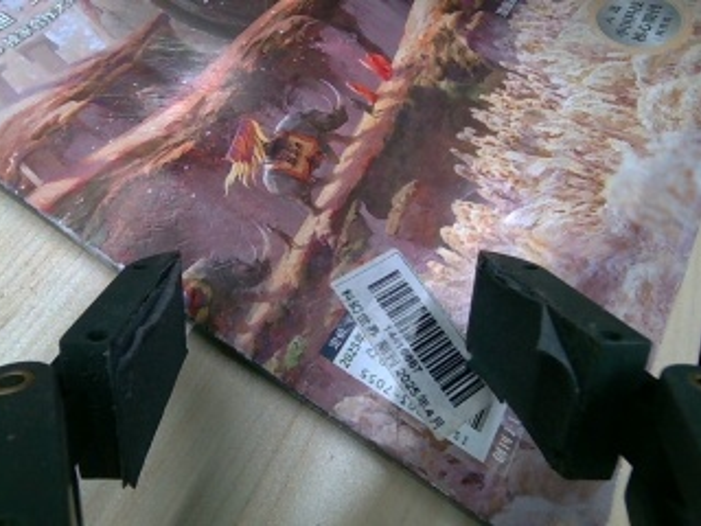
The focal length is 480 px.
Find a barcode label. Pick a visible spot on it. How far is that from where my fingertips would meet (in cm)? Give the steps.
Where the fingertips would meet: at (329, 294), depth ≈ 11.4 cm
Barcode label: at (412, 336), depth ≈ 11.5 cm
Ahead = object depth - fingertip depth = 11.5 - 11.4 = 0.1 cm
Right of the fingertips ≈ 2.0 cm
Down from the fingertips ≈ 1.0 cm
Straight-line distance = √(ahead² + right² + down²) = √(0.1² + 2.0² + 1.0²) = 2.2 cm
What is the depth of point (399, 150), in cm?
13.9
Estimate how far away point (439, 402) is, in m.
0.108
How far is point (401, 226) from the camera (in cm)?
12.8
